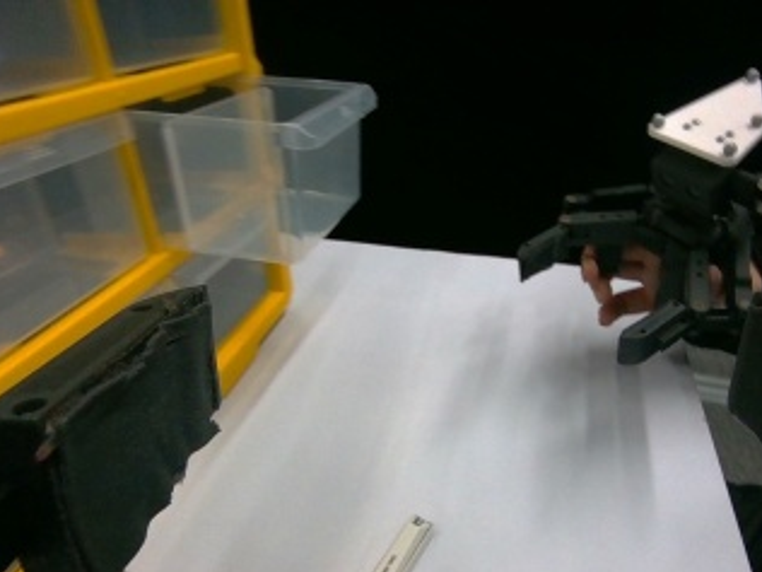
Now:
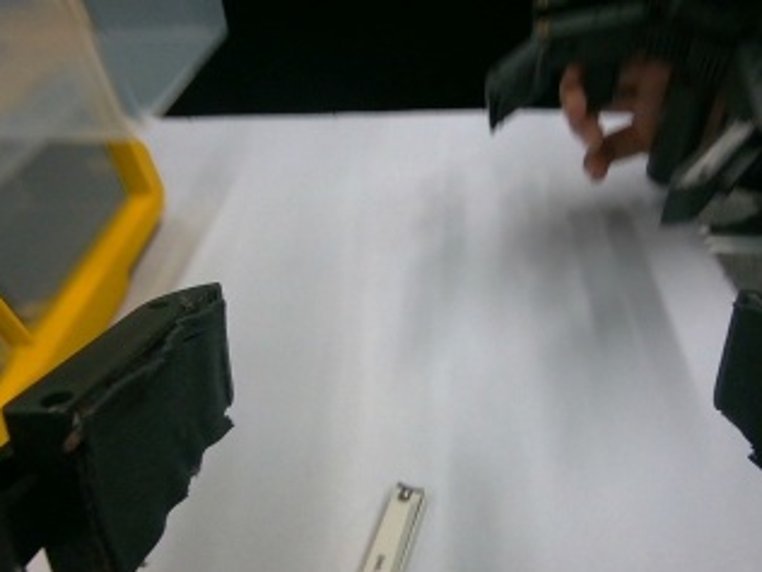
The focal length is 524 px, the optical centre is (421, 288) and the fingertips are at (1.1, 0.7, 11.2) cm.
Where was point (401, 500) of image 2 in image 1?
[414, 524]
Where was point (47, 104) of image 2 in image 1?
[240, 234]
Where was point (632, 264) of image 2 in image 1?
[629, 395]
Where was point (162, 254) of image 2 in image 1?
[282, 335]
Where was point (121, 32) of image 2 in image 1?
[303, 192]
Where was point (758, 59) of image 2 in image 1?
[702, 261]
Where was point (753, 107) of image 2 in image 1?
[686, 292]
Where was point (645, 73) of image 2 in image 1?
[645, 256]
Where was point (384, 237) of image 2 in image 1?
[442, 346]
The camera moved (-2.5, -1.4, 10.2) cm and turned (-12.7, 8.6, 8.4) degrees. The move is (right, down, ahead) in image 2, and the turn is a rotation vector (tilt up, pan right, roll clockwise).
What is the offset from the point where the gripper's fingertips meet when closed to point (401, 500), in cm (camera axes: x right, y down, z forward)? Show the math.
Match in image 1: (414, 524)
Lens distortion: small
Without the rotation = (414, 524) rotated by (12.7, -8.6, -8.4) degrees = (362, 401)
Shift in y = 401 - 500 = -99 px
Pixels from centre = 401 - 288 = 113 px
Depth = (focal length × move down - pixels from centre × move ahead) / shift = (524 × (-1.4) - 113 × 10.2) / (-99) = (-733.6 - 1152.6) / (-99) = -1886.2 / (-99) = 19.1 cm
Right of the camera = (x - centre x) × depth / focal length = (401 - 421) × 19.1 / 524 = -0.7 cm
Down from the camera = (y - centre y) × depth / focal length = (500 - 288) × 19.1 / 524 = 7.7 cm
From the fingertips = (right, down, depth) - fingertips = (-0.7, 7.7, 19.1) - (1.1, 0.7, 11.2) = (-1.8, 7.0, 7.9) cm
Between the fingers? no
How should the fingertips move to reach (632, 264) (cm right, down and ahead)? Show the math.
Match in image 1: (629, 395)
Lens distortion: small
Without the rotation = (629, 395) rotated by (12.7, -8.6, -8.4) degrees = (544, 251)
Shift in x = 544 - 632 = -88 px
Pixels from centre = 544 - 421 = 123 px
Depth = (focal length × move right - pixels from centre × move ahead) / shift = (524 × (-2.5) - 123 × 10.2) / (-88) = (-1310 - 1254.6) / (-88) = -2564.6 / (-88) = 29.1 cm
Right of the camera = (x - centre x) × depth / focal length = (632 - 421) × 29.1 / 524 = 11.7 cm
Down from the camera = (y - centre y) × depth / focal length = (264 - 288) × 29.1 / 524 = -1.3 cm
From the fingertips = (right, down, depth) - fingertips = (11.7, -1.3, 29.1) - (1.1, 0.7, 11.2) = (10.6, -2.0, 17.9) cm
Between the fingers? no
